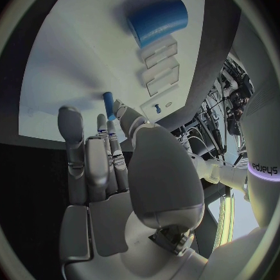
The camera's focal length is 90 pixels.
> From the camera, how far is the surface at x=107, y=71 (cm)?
Approximately 11.2 centimetres
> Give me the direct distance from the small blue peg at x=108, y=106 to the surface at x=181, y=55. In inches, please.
Approximately 6.0 inches
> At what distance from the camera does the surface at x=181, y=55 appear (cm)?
Approximately 12.3 centimetres
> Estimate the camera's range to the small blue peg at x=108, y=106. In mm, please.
Approximately 126 millimetres
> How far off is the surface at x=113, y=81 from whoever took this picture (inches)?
Approximately 5.2 inches
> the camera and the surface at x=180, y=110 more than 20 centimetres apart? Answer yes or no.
Yes
